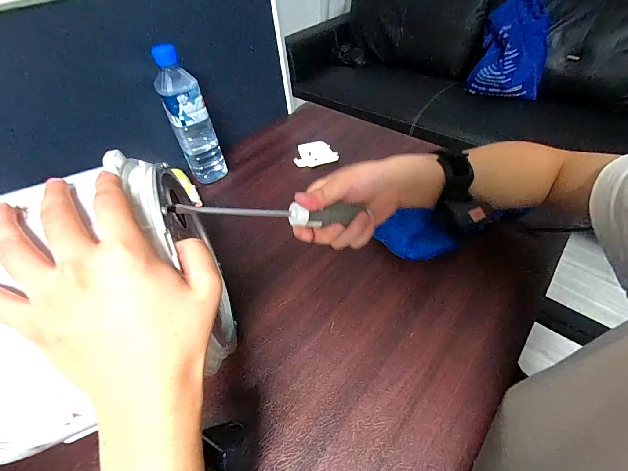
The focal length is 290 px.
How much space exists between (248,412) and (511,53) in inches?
67.23

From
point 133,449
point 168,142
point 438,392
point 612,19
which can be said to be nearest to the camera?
point 133,449

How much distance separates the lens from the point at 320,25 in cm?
188.6

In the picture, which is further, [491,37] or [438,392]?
[491,37]

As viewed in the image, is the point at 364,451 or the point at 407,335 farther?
the point at 407,335

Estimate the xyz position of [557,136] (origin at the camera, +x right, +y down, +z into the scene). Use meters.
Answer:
(1.168, -0.472, 1.380)

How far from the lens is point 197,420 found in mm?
159

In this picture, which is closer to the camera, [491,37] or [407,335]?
[407,335]

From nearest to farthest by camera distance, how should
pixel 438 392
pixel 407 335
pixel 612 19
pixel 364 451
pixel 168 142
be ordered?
pixel 364 451 < pixel 438 392 < pixel 407 335 < pixel 168 142 < pixel 612 19

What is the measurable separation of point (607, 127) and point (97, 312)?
193.1 centimetres

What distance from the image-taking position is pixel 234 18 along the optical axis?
511mm

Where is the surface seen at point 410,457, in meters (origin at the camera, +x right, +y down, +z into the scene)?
(0.088, 0.201, 0.261)

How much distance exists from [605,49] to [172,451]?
194.5 centimetres

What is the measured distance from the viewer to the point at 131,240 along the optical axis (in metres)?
0.160

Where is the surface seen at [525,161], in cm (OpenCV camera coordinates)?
(25.1, -8.8, 34.1)

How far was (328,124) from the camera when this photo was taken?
0.644m

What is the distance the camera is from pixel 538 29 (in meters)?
1.272

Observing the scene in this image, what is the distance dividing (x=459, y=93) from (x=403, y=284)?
1.368 metres

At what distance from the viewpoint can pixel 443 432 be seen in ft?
0.888

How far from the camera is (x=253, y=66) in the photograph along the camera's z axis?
0.575 metres

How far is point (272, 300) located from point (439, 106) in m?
1.413

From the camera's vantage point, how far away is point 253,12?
0.525 m

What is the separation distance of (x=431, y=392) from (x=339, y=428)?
0.100 meters
